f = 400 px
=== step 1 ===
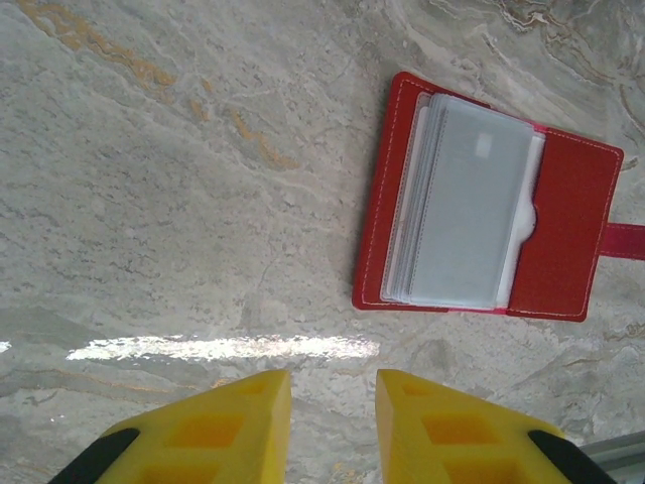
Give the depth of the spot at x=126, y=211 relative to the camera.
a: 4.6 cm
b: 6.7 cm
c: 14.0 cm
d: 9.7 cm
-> c
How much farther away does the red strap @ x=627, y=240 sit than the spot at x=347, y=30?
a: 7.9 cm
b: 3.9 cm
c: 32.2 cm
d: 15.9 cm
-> a
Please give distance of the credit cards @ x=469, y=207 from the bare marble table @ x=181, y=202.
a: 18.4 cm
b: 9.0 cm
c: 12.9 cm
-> c
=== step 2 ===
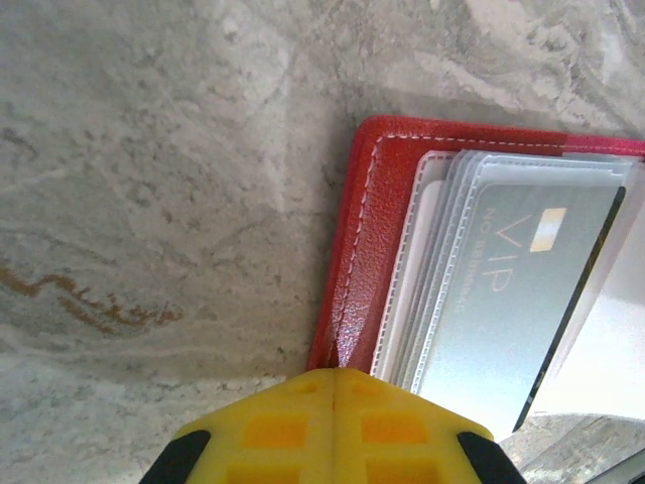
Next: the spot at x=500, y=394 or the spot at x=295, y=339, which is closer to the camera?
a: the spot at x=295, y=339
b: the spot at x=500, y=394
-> a
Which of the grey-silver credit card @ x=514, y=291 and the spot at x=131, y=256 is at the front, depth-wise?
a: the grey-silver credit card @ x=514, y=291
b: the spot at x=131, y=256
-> b
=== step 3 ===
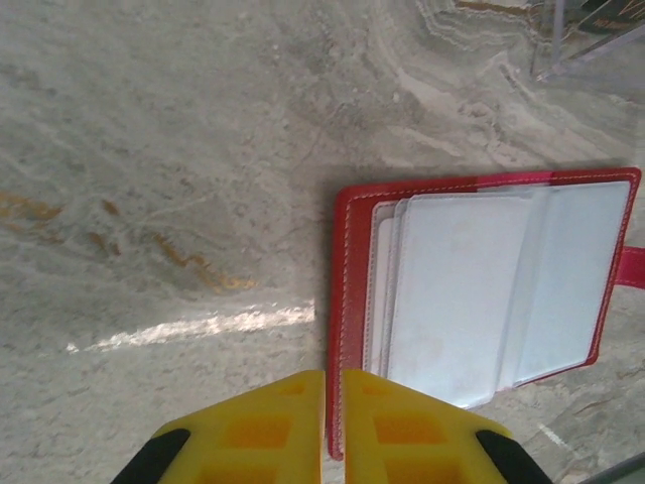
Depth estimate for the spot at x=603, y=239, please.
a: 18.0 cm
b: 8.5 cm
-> a
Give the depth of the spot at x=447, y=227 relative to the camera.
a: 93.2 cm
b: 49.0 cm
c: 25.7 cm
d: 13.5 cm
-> d
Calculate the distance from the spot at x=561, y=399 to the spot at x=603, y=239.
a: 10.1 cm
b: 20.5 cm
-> a
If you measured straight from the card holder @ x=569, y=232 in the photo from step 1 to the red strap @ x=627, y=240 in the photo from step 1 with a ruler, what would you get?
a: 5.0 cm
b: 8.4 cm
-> a
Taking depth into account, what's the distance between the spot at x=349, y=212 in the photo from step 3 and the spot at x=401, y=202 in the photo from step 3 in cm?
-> 1.9 cm
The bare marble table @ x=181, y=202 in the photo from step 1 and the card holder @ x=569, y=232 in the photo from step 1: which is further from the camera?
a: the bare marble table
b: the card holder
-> b
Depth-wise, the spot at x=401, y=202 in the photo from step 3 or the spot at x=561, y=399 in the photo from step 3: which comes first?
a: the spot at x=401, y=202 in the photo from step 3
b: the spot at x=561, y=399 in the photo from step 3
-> a
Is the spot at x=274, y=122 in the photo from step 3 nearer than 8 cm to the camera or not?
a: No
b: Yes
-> a
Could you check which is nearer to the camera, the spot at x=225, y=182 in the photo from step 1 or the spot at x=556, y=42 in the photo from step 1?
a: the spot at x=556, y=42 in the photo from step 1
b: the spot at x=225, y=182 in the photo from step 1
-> b
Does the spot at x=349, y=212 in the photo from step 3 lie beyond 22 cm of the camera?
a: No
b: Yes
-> a
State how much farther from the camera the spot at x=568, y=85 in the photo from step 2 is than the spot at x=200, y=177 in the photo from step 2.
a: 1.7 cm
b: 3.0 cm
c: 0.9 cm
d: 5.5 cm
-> b
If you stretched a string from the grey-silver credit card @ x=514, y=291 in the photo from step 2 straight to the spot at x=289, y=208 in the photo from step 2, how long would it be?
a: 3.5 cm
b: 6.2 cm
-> b
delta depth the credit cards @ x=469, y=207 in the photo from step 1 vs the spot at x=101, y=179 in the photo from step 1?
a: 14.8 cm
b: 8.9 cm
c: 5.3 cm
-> c
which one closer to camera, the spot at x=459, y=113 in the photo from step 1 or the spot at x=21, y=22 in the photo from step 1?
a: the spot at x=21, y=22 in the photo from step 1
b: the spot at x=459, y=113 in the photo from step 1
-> a
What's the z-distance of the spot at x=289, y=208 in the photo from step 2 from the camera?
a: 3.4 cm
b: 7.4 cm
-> b
